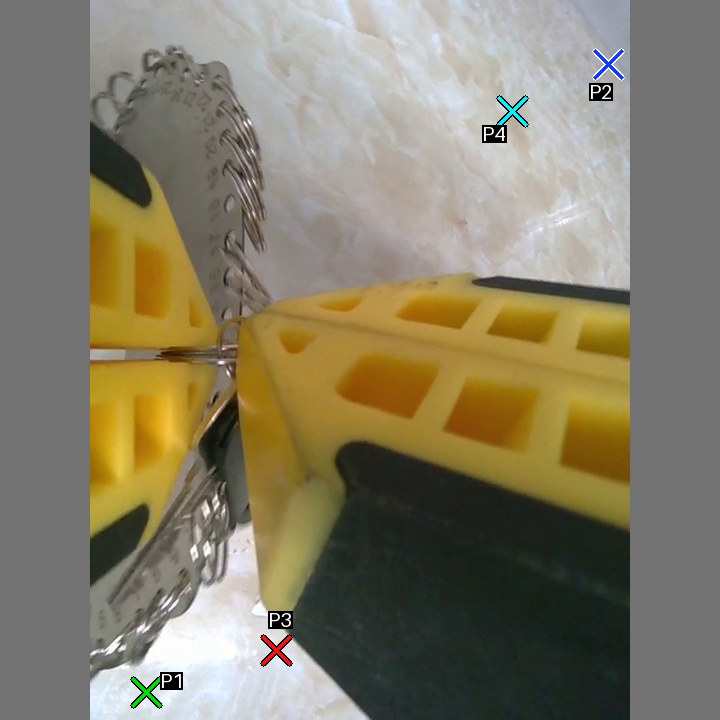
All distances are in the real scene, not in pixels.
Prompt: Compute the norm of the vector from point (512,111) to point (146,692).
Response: ~17.9 in

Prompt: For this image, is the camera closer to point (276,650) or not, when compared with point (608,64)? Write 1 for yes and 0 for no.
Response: 1

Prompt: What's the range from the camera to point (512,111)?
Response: Roughly 14.9 in from the viewpoint.

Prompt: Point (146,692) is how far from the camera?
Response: The depth is 6.8 in.

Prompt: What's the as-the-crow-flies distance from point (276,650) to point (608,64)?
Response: Close to 25.7 in.

